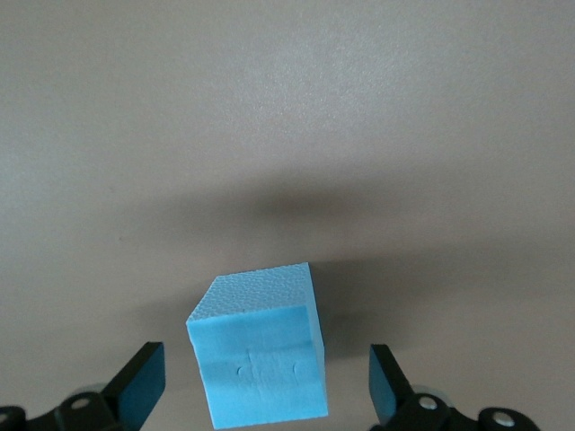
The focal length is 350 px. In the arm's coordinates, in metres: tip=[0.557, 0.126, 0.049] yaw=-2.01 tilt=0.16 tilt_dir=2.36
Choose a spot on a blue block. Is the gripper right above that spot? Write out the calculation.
Blue block: pixel (254, 332)
Where the gripper would land: (268, 350)
Gap right in the picture: about -0.004 m
Gap up in the picture: about 0.017 m
Picture right, in the arm's axes = (cos(yaw), sin(yaw)) = (cos(-2.01), sin(-2.01)) = (-0.425, -0.905)
Picture up, in the arm's axes = (-sin(yaw), cos(yaw)) = (0.905, -0.425)
Move = gap right * picture right + gap up * picture up = -0.004 * (-0.425, -0.905) + 0.017 * (0.905, -0.425) = (0.017, -0.004) m
Goal = tip + move = (0.557, 0.126) + (0.017, -0.004) = (0.574, 0.122) m
Length of the move = sqrt(0.017^2 + (-0.004)^2) = 0.017 m
Lined up (within 0.02 m)? 0.017 < 0.02, so yes
